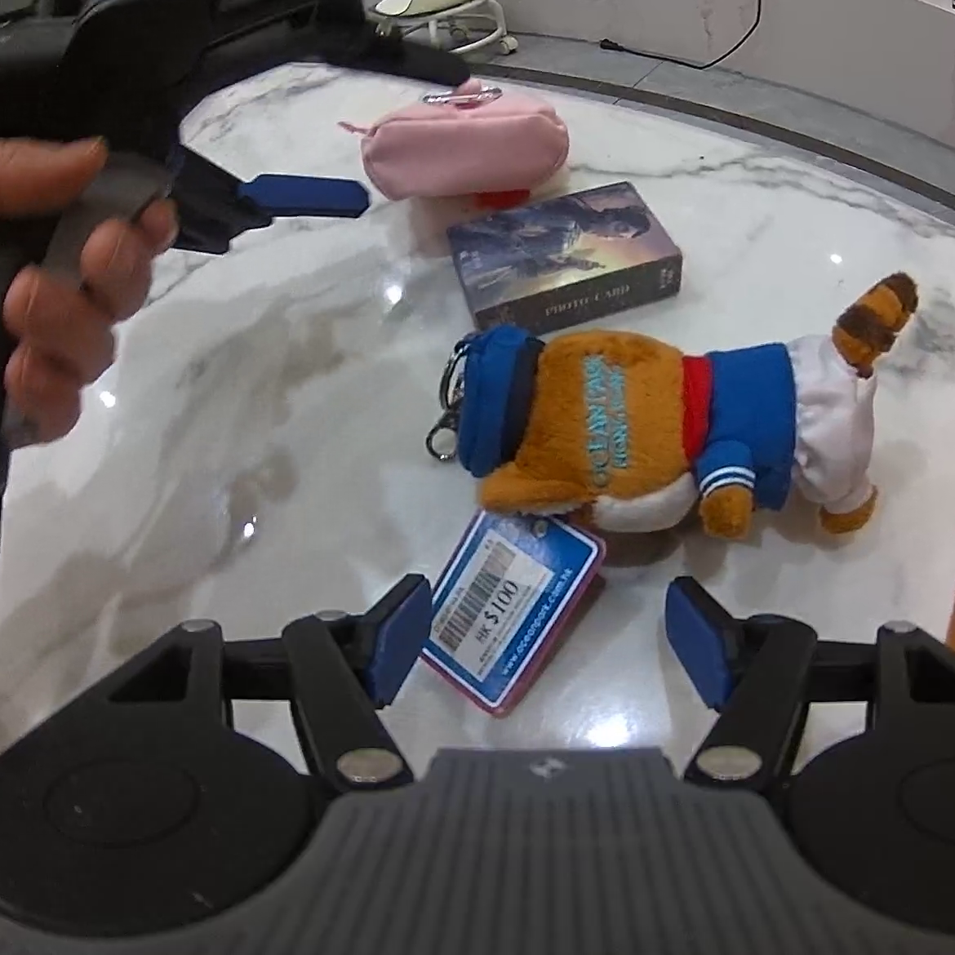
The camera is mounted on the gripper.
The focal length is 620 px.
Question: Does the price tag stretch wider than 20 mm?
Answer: yep

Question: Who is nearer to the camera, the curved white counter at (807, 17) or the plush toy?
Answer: That would be the plush toy.

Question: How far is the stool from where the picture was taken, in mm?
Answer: Its depth is about 1081 mm.

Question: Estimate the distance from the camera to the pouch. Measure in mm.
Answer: About 236 mm.

